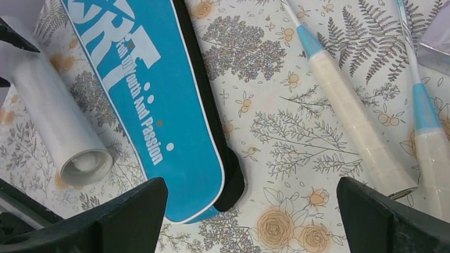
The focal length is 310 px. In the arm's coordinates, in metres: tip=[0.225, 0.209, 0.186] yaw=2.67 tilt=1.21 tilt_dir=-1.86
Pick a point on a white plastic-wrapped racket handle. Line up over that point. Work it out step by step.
White plastic-wrapped racket handle: at (393, 182)
Where the gripper would land: (330, 212)
Gap right in the image ≈ 0.060 m
Gap up in the image ≈ 0.019 m
Image right, in the arm's axes = (cos(yaw), sin(yaw)) = (cos(2.67), sin(2.67)) = (-0.891, 0.454)
Image up, in the arm's axes = (-sin(yaw), cos(yaw)) = (-0.454, -0.891)
Move = gap right * image right + gap up * image up = 0.060 * (-0.891, 0.454) + 0.019 * (-0.454, -0.891) = (-0.062, 0.010) m
Target = tip + move = (0.225, 0.209) + (-0.062, 0.010) = (0.163, 0.219) m
Length of the move = sqrt((-0.062)^2 + 0.010^2) = 0.063 m
Lined up already (within 0.02 m)? 0.063 >= 0.02, so no
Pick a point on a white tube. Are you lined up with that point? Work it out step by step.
White tube: at (82, 159)
Where the gripper would land: (330, 212)
Gap right in the image ≈ -0.312 m
Gap up in the image ≈ 0.079 m
Image right, in the arm's axes = (cos(yaw), sin(yaw)) = (cos(2.67), sin(2.67)) = (-0.891, 0.454)
Image up, in the arm's axes = (-sin(yaw), cos(yaw)) = (-0.454, -0.891)
Move = gap right * image right + gap up * image up = -0.312 * (-0.891, 0.454) + 0.079 * (-0.454, -0.891) = (0.242, -0.212) m
Target = tip + move = (0.225, 0.209) + (0.242, -0.212) = (0.467, -0.003) m
Length of the move = sqrt(0.242^2 + (-0.212)^2) = 0.322 m
Lined up (within 0.02 m)? 0.322 >= 0.02, so no
